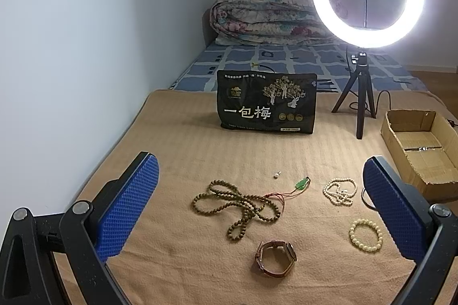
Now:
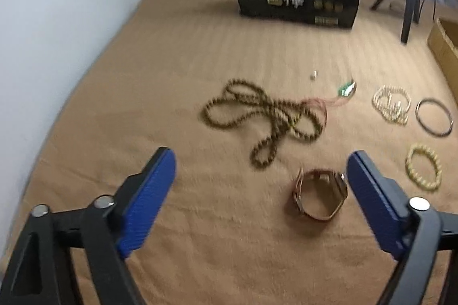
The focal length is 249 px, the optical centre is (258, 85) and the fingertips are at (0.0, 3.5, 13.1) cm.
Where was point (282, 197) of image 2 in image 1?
[249, 261]
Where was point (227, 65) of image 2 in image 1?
[209, 170]
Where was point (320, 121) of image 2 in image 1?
[279, 208]
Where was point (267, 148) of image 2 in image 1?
[238, 228]
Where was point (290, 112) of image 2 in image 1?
[256, 203]
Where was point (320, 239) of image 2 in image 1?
[278, 289]
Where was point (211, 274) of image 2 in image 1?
out of view
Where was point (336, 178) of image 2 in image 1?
[288, 248]
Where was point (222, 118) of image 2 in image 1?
[206, 208]
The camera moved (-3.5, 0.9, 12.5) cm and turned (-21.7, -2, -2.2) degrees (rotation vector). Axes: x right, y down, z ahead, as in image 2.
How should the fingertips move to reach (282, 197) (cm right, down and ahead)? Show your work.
Same point in image 1: (249, 261)
Lens distortion: too large to triangulate
Depth: about 24.5 cm
Right of the camera: about 2.5 cm
Down from the camera: about 11.9 cm
Offset = (right, down, depth) - fingertips = (2.5, 11.9, 24.5) - (0.0, 3.5, 13.1) = (2.5, 8.4, 11.4) cm
Between the fingers? no
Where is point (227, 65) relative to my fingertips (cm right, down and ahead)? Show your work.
Same point in image 1: (209, 170)
Lens distortion: small
Corrected for the turn = (209, 170) rotated by (21.7, 2, 2.2) degrees = (219, 71)
Parallax in x = 219 - 227 = -8 px, too small to triangulate
Depth: about 38.6 cm
Right of the camera = (x - centre x) * depth / focal length = (227 - 258) * 38.6 / 249 = -4.8 cm
Down from the camera = (y - centre y) * depth / focal length = (65 - 85) * 38.6 / 249 = -3.1 cm
Offset = (right, down, depth) - fingertips = (-4.8, -3.1, 38.6) - (0.0, 3.5, 13.1) = (-4.8, -6.6, 25.5) cm
Between the fingers? no
